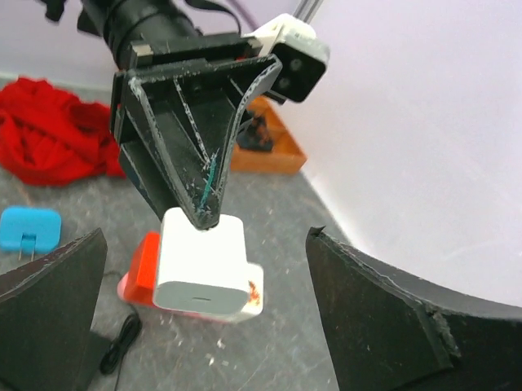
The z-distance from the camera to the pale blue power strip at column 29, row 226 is 41cm.
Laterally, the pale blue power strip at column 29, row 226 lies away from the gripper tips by 21cm to the left.
